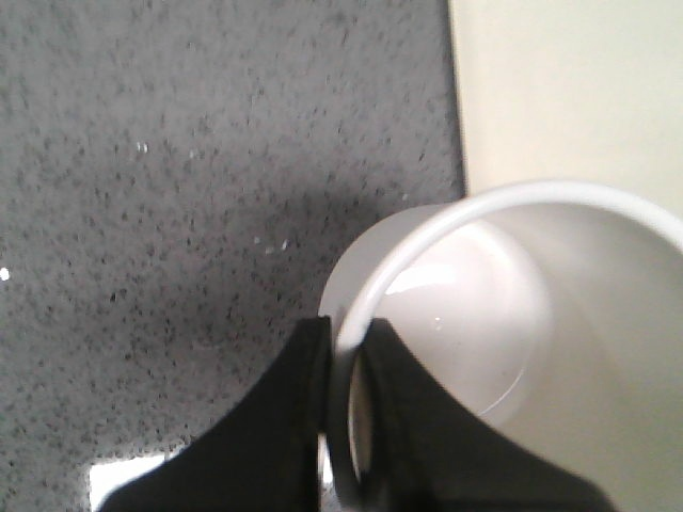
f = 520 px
[request] Tell me the distance between the white mug near (502, 309) and the cream plate near (566, 96). (Unit: centimetres) Just the number.
[reply] 18.5
[request] Work out how far the white mug near (502, 309) is from the camera's viewpoint. (Unit: centimetres) Just the number.
[reply] 18.7
[request] Could you estimate how much farther the cream plate near (566, 96) is from the camera than the spot at pixel (287, 477), in centimetres? Just the number.
[reply] 25.4
[request] Looking at this photo, what's the depth of the spot at pixel (60, 182), in centimetres? Just the number.
[reply] 25.5
[request] Is it the spot at pixel (456, 269) or the spot at pixel (72, 277) that's farther from the camera?
[reply] spot at pixel (72, 277)
[request] Which sits further from the lens, the spot at pixel (138, 40) or the spot at pixel (15, 448)?
[reply] spot at pixel (138, 40)
[request] What's the distance from my viewpoint to the spot at pixel (374, 234), in centimetres? Just the number.
[reply] 19.6
[request] Estimate how far the spot at pixel (287, 477) lies from the spot at pixel (456, 269) in the physical scene. (Unit: centimetres) Just the number.
[reply] 13.3
